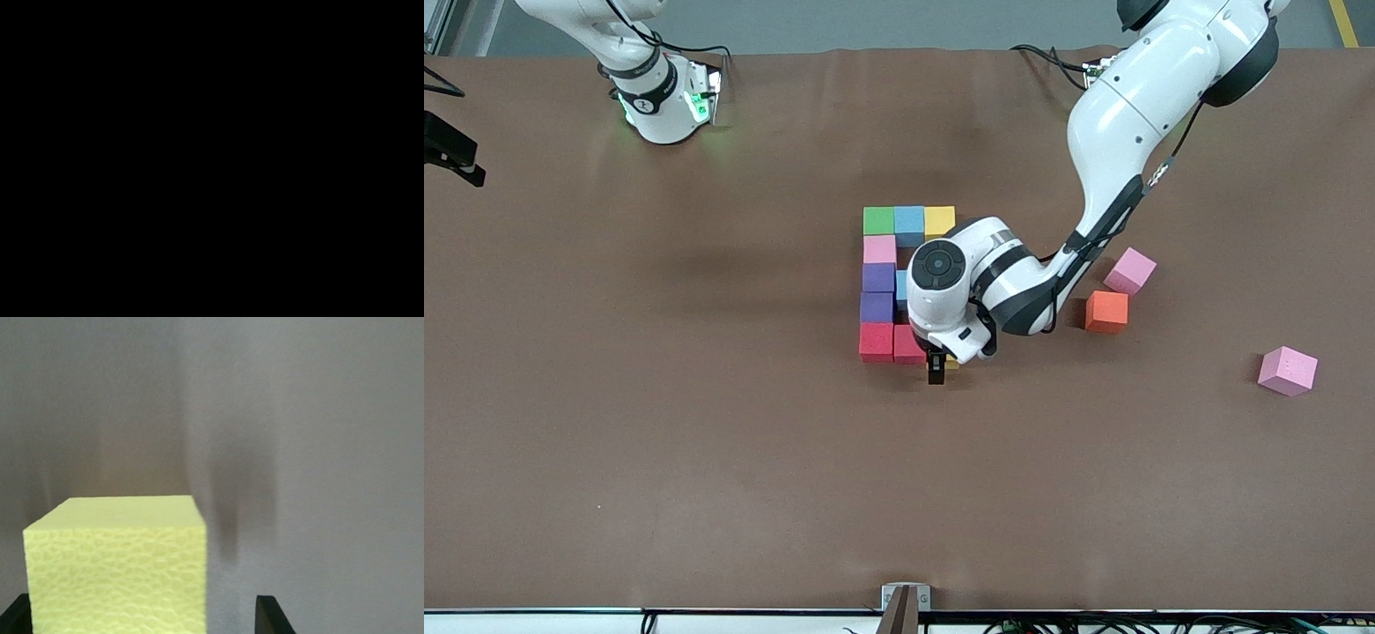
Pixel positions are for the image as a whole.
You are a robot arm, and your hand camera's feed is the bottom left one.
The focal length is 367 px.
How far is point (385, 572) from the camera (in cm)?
18.7
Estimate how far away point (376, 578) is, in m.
0.187
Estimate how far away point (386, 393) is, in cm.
17.5
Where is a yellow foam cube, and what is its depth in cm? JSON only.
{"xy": [117, 592], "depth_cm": 11.7}
